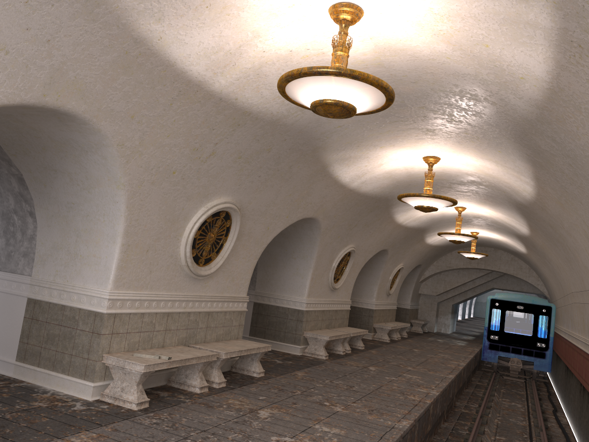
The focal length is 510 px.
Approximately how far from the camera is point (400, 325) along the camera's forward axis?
17.7 metres

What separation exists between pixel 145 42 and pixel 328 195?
5.60 m

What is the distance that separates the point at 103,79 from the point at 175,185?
1925 mm

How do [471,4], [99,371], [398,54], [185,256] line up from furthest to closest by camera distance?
[185,256] > [99,371] > [398,54] > [471,4]

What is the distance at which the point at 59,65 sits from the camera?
13.6ft

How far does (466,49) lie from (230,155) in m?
3.21

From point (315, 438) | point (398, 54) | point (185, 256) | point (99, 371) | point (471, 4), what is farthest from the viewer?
point (185, 256)

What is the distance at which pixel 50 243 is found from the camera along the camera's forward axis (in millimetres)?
6319

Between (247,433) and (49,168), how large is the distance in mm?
3691

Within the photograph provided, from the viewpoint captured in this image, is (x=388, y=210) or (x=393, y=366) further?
(x=388, y=210)

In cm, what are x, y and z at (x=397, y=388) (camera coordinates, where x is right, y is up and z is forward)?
(180, -291, 889)

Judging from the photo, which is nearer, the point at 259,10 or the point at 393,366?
the point at 259,10

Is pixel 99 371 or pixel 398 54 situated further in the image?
pixel 99 371

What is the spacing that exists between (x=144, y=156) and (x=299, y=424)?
350 centimetres

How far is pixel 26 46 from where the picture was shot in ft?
12.7

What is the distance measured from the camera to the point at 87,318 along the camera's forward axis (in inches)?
233

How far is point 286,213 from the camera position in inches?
352

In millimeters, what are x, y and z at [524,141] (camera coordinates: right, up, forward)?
(2743, 951, 6089)

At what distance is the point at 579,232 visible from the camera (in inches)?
299

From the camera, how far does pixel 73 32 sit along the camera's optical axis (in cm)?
399

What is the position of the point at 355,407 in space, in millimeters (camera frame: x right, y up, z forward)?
(843, -2586, 7090)

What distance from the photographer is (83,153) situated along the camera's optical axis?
543 centimetres

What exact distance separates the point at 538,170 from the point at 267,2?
4455 mm
